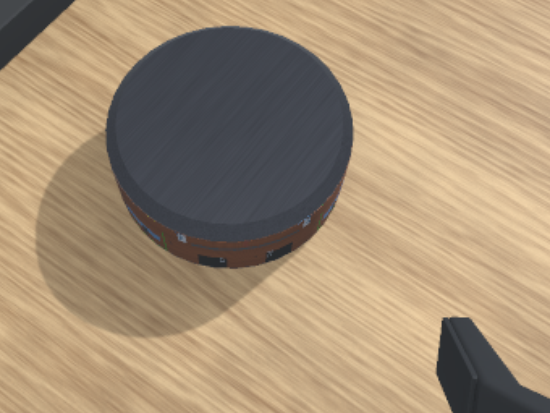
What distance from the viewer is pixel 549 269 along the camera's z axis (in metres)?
0.253

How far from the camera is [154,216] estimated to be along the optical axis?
0.220 meters

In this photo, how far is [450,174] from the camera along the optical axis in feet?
0.876

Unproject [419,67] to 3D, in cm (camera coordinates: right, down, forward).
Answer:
(6.0, -5.8, 28.7)

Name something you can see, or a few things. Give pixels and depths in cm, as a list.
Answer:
- can (230,144): 22.8 cm

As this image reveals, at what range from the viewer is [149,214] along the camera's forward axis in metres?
0.221

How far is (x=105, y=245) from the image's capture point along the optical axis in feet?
0.818

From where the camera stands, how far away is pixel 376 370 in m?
0.236

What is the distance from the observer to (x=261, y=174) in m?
0.224

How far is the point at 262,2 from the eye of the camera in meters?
0.297
